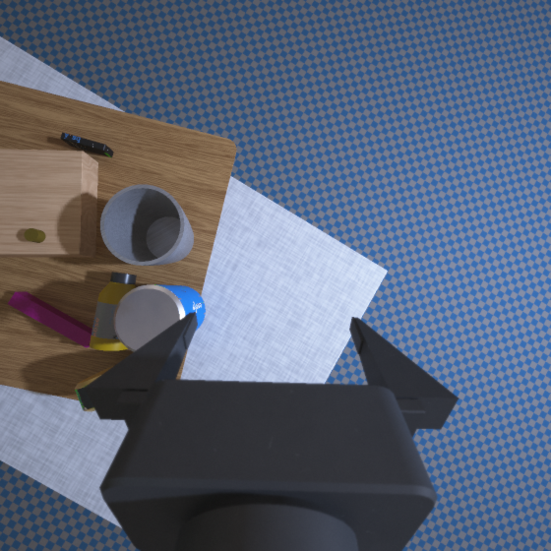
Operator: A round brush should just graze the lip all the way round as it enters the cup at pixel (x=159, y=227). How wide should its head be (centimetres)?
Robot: 8.5
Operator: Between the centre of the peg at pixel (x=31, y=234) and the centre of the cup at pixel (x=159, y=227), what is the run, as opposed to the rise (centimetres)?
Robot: 15.6
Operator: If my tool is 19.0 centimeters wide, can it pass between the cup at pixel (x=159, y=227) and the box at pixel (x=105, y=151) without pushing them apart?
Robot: No.
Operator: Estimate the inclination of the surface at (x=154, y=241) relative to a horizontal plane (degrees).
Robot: 0
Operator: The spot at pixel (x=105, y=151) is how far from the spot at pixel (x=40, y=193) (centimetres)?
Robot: 10.0
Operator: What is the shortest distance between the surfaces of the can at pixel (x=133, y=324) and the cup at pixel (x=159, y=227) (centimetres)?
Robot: 2.4
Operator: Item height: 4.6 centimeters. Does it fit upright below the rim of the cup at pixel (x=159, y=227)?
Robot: Yes.
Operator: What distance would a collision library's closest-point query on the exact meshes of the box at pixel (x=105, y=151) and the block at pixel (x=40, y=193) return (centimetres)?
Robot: 1.2
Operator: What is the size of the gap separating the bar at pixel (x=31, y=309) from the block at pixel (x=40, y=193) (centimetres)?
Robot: 4.9
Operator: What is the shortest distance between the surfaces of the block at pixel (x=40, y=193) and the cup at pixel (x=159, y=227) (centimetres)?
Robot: 6.2
